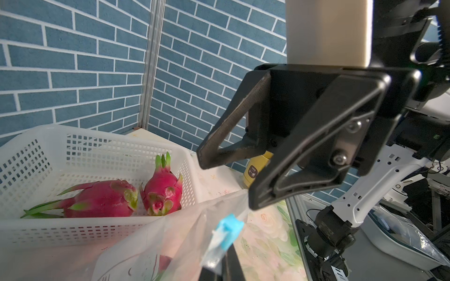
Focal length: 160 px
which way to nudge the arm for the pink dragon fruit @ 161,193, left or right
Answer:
left
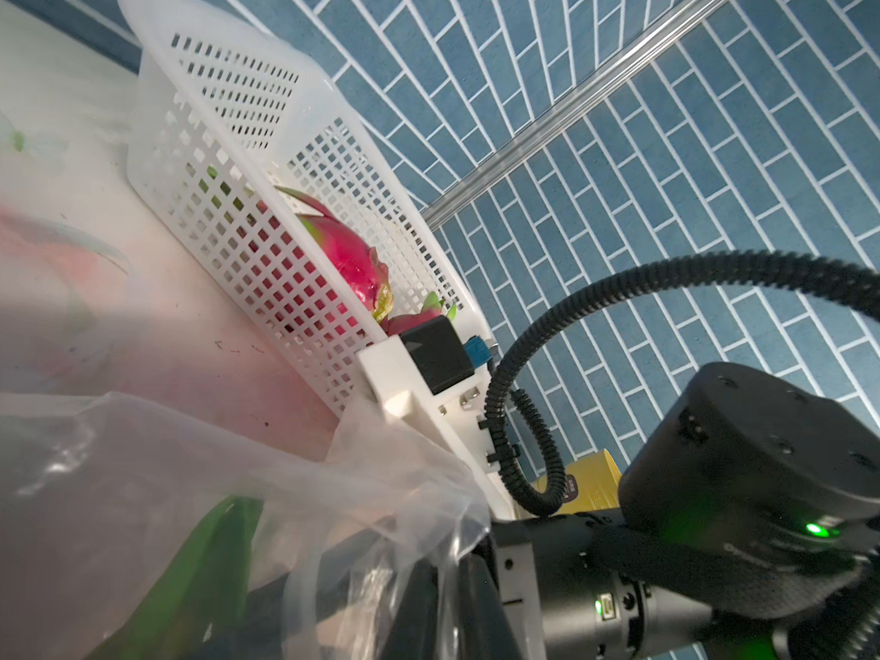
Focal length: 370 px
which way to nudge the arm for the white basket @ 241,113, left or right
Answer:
left
